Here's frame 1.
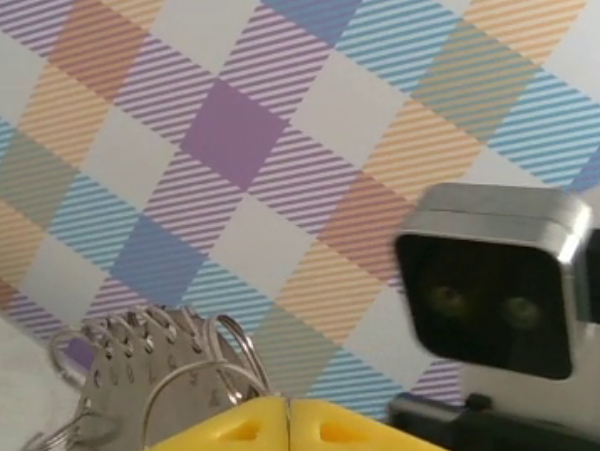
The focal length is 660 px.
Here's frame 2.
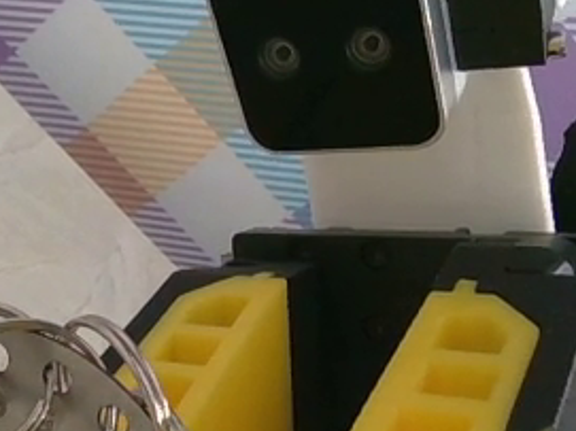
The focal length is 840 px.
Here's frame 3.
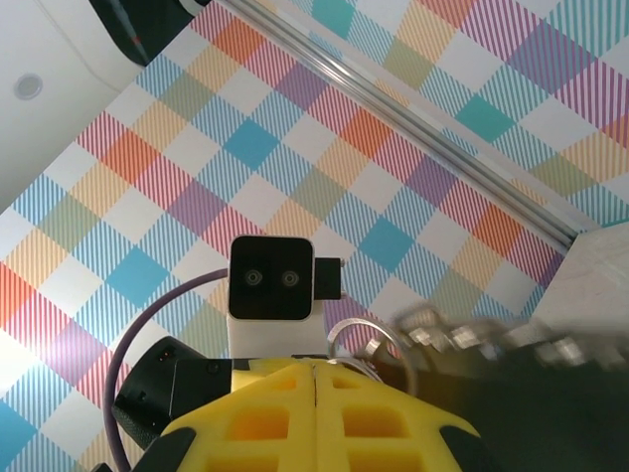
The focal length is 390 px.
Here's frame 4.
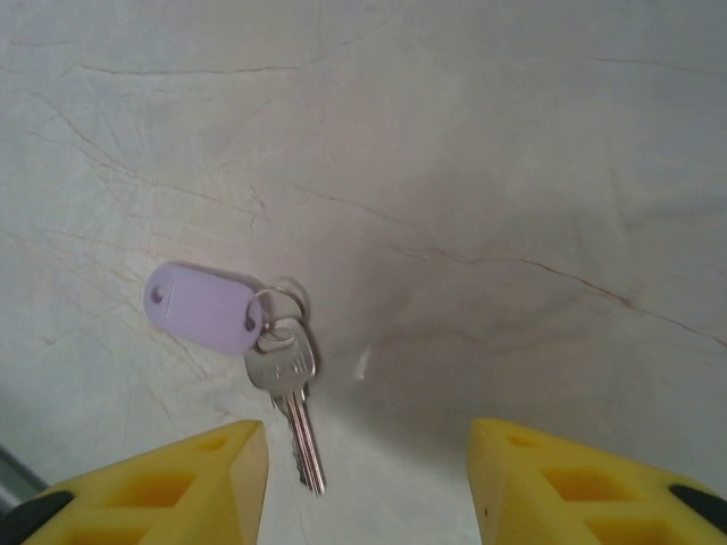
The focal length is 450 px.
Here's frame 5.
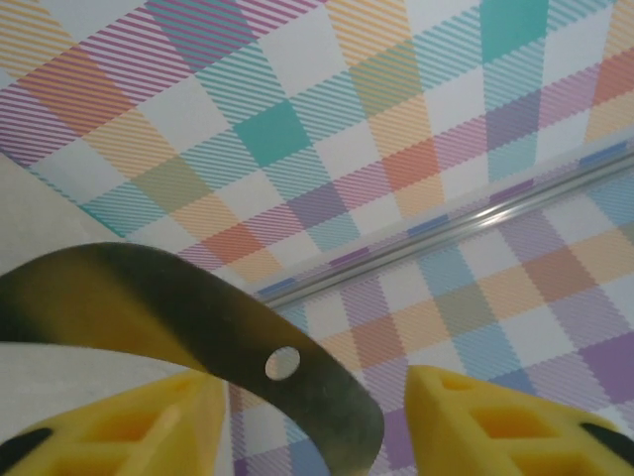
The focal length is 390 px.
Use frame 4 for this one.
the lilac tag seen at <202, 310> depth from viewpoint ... 14 centimeters
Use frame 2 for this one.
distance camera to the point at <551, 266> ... 14 centimeters
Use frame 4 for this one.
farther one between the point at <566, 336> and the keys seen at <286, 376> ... the keys seen at <286, 376>
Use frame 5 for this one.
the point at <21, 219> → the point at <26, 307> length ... 48 centimeters
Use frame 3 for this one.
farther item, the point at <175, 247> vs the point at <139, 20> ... the point at <139, 20>
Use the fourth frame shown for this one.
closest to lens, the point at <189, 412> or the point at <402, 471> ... the point at <402, 471>
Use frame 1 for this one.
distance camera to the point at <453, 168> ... 65 centimeters
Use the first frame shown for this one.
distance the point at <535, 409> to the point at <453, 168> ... 49 centimeters
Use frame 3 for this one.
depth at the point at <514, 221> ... 84 centimeters
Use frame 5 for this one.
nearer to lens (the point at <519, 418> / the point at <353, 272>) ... the point at <519, 418>
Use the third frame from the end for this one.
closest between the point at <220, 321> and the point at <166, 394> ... the point at <166, 394>
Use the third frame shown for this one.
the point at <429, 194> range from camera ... 84 centimeters
